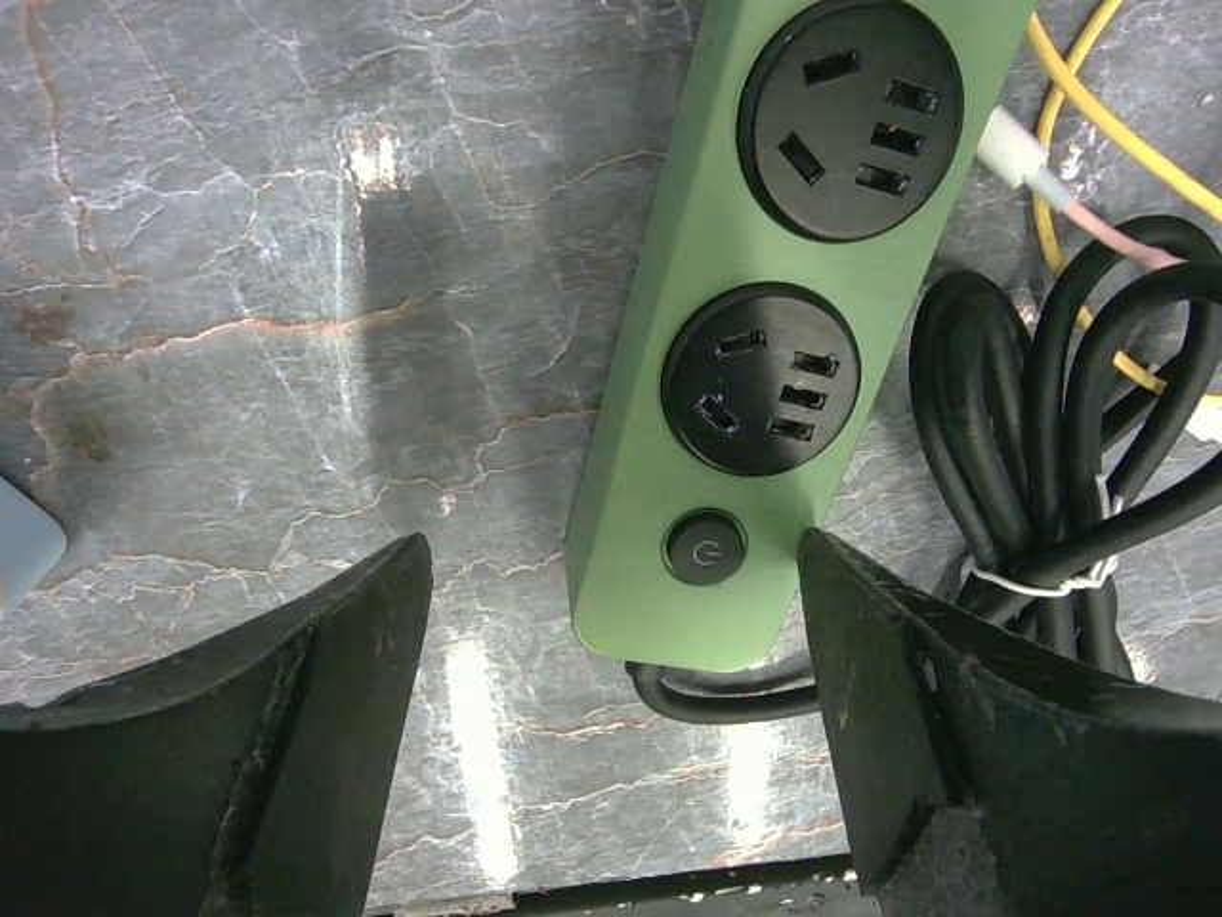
How wide do my fingers need to spread to hold the switch at (703, 549)?
1.5 cm
